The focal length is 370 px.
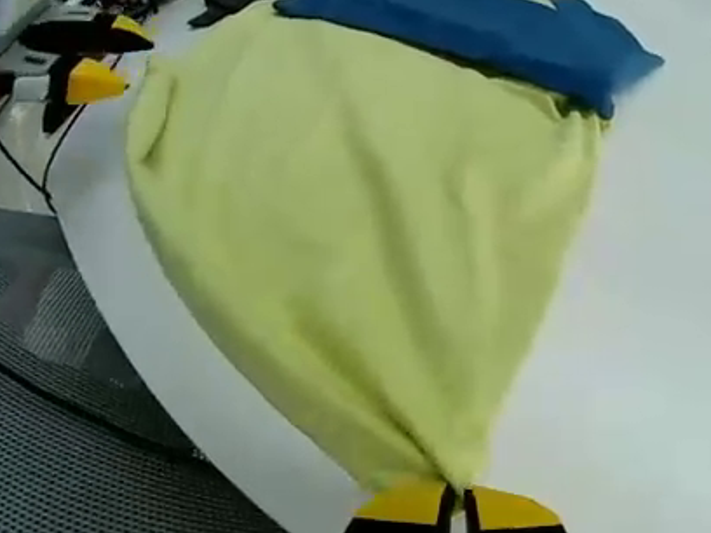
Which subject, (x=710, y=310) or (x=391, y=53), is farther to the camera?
(x=391, y=53)

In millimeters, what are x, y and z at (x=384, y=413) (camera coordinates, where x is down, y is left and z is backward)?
(53, -9, -124)

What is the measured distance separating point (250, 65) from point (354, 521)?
282 mm

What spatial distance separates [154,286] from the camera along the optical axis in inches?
6.81

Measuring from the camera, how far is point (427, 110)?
0.184 m

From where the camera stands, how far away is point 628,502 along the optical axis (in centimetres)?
9.0

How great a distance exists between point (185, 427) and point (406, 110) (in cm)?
18.9

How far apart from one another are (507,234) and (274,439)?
12.7 centimetres

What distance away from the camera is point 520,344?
125mm

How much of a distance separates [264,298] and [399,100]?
12.7cm

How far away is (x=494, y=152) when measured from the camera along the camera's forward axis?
0.164 m

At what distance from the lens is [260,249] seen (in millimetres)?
165

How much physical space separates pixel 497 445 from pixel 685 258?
130mm

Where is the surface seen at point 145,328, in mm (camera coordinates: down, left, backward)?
(26, 110, -165)

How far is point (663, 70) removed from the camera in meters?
0.185

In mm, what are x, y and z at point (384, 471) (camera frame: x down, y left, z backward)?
(72, -7, -116)

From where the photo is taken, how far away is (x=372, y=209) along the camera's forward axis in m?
0.162

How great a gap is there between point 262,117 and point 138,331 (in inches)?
5.37

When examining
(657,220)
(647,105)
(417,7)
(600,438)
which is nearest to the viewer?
(600,438)

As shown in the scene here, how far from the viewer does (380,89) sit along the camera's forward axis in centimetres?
19.7

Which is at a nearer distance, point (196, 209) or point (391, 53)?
point (196, 209)

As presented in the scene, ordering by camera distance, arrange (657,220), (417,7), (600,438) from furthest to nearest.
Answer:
(417,7) → (657,220) → (600,438)

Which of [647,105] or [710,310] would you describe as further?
[647,105]
